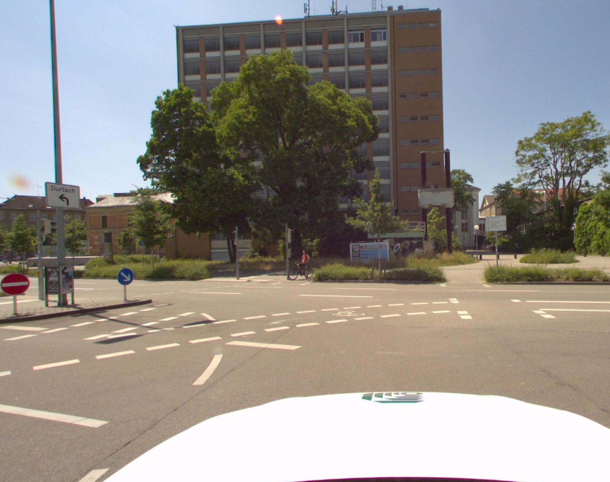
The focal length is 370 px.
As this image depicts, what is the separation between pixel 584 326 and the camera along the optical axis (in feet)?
21.0

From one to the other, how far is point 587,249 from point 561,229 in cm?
896

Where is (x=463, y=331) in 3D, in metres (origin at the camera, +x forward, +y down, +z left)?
(6.75, 1.74, -3.08)

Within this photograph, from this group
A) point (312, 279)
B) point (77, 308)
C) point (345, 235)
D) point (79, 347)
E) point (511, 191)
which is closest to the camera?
point (79, 347)

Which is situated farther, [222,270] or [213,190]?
[222,270]

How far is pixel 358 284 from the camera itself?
1949cm

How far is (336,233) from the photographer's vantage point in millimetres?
33722

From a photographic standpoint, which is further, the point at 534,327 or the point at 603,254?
the point at 603,254

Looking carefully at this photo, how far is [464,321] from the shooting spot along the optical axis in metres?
7.80

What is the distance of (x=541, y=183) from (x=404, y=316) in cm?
4674

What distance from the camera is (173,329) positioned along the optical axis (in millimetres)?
9102

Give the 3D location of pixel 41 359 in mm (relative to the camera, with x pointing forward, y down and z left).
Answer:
(6838, 1847, 3977)

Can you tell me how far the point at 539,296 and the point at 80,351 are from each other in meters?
12.6

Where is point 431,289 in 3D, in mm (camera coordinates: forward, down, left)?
(15431, 2090, -5500)

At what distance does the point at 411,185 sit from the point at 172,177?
3537 centimetres

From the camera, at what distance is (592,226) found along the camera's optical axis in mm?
32247

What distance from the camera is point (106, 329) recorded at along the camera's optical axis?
9.64m

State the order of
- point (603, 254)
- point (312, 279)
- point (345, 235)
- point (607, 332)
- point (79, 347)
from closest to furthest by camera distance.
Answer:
point (607, 332)
point (79, 347)
point (312, 279)
point (603, 254)
point (345, 235)

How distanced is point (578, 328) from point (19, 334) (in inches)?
469

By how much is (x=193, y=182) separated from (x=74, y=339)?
2523 cm

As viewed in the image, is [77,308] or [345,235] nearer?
[77,308]

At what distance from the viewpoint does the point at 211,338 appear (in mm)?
7745

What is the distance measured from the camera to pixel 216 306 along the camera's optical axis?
1288 cm
